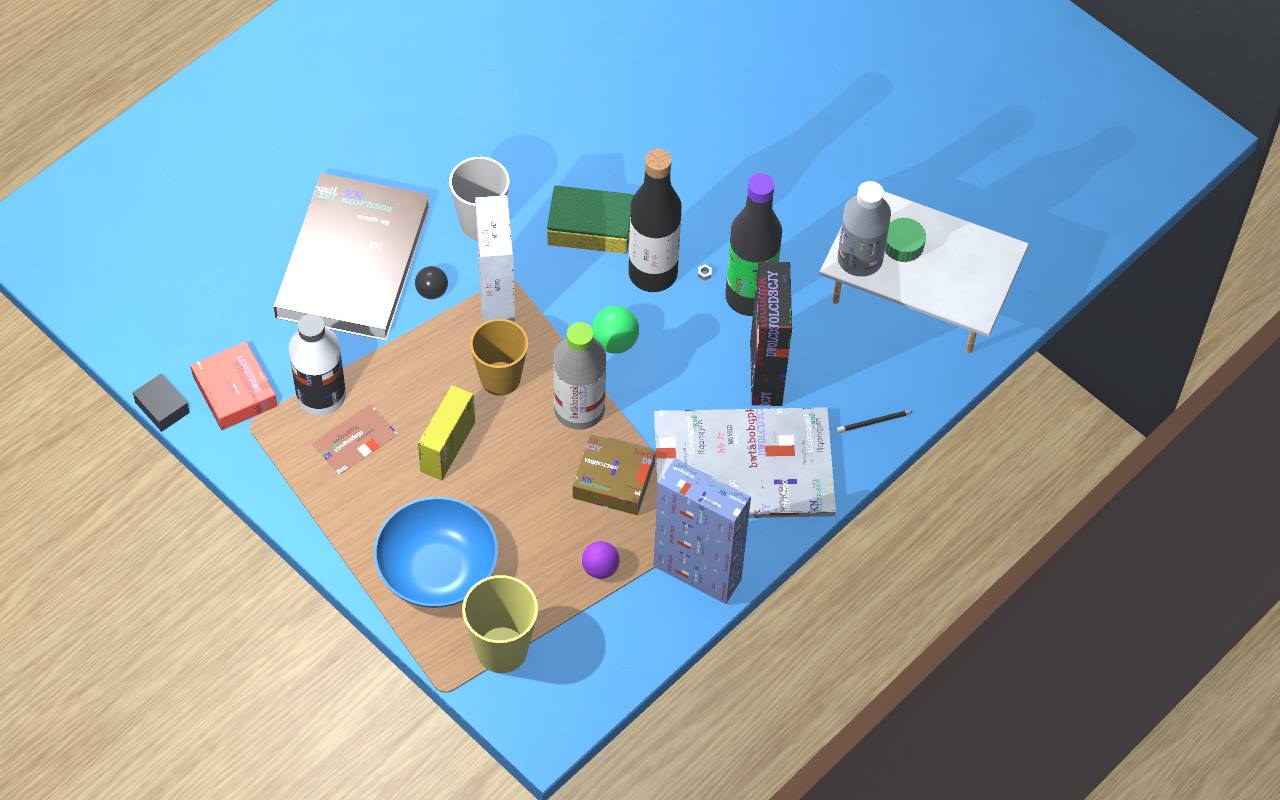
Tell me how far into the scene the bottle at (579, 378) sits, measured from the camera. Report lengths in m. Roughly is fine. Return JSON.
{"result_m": 3.2}

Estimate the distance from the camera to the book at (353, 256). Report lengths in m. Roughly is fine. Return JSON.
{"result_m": 3.3}

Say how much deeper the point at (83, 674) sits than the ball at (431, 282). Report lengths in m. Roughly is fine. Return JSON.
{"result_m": 0.6}

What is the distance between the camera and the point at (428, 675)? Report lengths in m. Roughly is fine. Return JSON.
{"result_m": 3.1}

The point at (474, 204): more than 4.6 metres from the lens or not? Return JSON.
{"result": false}

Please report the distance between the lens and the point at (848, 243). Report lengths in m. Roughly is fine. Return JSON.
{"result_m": 3.3}

